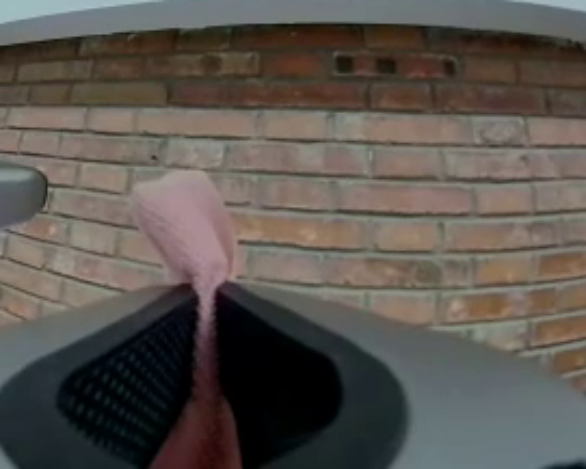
Prompt: is point column 258, row 37 further away than 900 millimetres from cam
Response: no

Prompt: I want to know how far point column 416, row 109 is from point column 427, row 221. I need it in millimeters. Don't use digits.
Response: one hundred eighty-seven millimetres

Prompt: Kindly provide the distance between point column 258, row 37 and point column 381, row 228. I need it in millimeters. Don't use digits.
Response: three hundred ninety-nine millimetres

Prompt: How far is point column 269, row 111 located from point column 370, row 208 (millimeters)? Don't use digits.
Response: two hundred thirty-five millimetres

